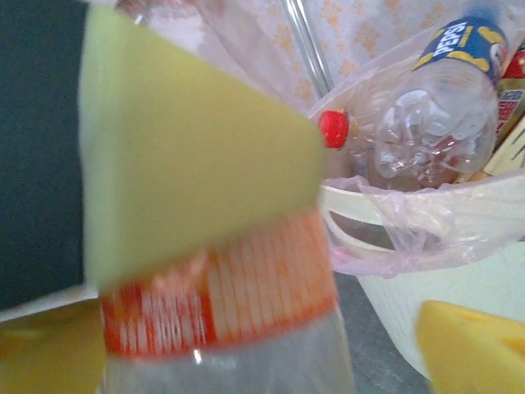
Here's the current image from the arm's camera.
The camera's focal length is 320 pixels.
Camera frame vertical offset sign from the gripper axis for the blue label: Up.
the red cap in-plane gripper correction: 0.052m right, 0.008m up.
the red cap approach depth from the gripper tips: 0.183m.
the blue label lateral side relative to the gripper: Right.
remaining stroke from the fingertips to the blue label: 0.160m.
